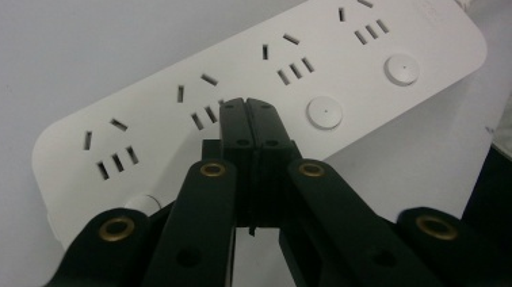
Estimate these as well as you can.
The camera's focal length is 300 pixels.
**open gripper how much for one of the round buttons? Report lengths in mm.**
Around 15 millimetres.

